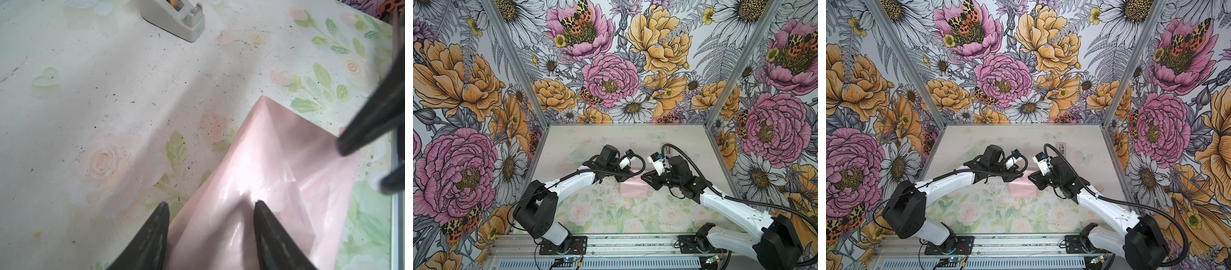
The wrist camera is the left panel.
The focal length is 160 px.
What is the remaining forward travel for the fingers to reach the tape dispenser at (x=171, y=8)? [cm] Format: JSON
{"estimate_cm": 27.1}
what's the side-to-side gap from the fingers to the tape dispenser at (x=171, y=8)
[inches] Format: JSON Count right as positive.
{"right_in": -2.6}
